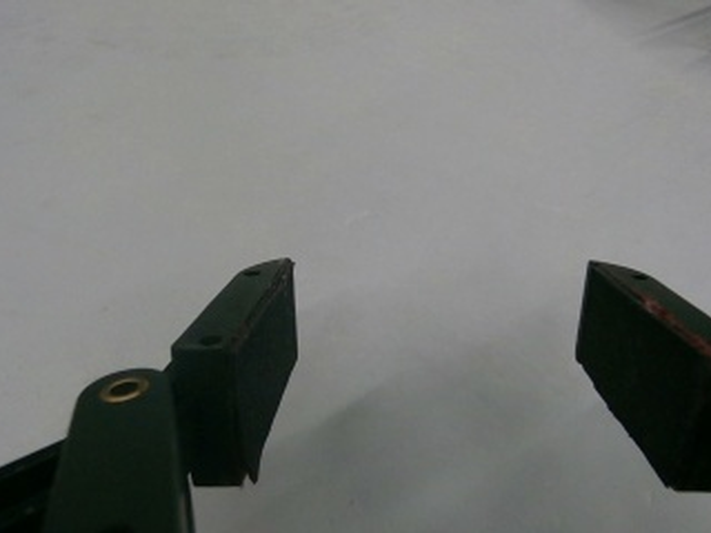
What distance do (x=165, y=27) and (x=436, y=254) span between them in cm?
21.2

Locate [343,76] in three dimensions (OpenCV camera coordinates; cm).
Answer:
(-0.5, -8.6, 22.0)

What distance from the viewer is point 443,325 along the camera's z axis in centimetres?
13.2

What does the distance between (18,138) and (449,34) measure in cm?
19.9

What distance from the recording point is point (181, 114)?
210mm

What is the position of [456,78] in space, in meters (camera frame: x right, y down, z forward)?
(0.045, -0.084, 0.212)

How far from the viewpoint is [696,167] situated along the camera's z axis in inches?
6.45

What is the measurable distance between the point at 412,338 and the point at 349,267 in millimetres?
31

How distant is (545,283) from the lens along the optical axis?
138 mm

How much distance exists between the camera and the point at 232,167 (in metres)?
0.184

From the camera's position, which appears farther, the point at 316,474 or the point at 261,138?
the point at 261,138

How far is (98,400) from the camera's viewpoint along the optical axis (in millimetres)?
66

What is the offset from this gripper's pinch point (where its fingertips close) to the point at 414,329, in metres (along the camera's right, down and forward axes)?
(-0.002, 0.010, 0.020)

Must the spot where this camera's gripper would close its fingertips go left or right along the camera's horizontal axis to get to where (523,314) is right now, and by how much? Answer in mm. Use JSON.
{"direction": "right", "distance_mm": 29}

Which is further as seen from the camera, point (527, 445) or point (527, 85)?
point (527, 85)

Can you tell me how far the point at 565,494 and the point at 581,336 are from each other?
0.035 meters

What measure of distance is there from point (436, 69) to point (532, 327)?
13.9 centimetres

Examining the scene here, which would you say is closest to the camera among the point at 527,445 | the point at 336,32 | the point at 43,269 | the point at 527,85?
the point at 527,445

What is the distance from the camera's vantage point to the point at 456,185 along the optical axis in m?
0.168

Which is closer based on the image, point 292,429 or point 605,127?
point 292,429

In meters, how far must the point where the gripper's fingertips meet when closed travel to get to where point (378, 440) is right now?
0.036

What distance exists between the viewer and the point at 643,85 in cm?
19.9

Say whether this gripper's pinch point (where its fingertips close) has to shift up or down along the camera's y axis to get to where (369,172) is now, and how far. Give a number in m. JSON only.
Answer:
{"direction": "up", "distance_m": 0.042}

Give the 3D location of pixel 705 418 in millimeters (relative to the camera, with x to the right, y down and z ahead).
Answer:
(49, 21, 63)

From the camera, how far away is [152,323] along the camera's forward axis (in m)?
0.142

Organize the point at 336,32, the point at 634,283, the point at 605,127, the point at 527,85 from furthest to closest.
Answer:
the point at 336,32 > the point at 527,85 > the point at 605,127 > the point at 634,283

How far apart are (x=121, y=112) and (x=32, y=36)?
0.343 feet
